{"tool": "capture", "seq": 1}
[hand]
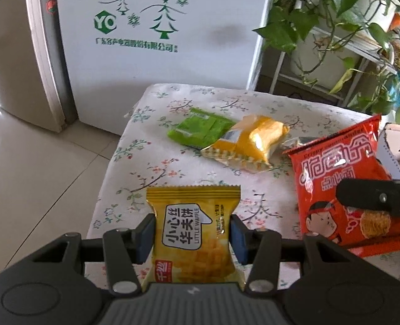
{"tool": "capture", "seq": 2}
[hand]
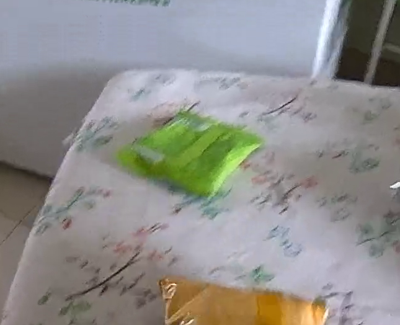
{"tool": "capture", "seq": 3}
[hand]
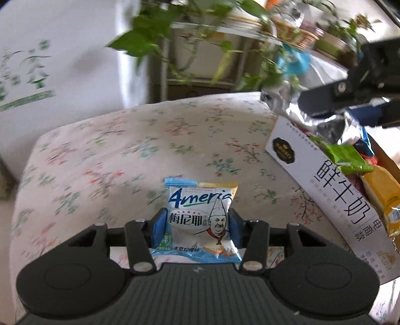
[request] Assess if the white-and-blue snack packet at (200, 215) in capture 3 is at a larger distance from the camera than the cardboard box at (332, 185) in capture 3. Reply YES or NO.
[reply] NO
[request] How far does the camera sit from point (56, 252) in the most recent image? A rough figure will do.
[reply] 5 cm
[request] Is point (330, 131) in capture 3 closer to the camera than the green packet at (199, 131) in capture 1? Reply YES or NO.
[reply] YES
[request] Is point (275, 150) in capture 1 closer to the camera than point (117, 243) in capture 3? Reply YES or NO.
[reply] NO
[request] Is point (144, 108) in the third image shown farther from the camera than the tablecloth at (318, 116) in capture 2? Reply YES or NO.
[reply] NO
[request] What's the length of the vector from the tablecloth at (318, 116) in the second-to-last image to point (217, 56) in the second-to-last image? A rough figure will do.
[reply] 13 cm
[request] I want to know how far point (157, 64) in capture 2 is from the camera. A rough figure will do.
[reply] 49 cm
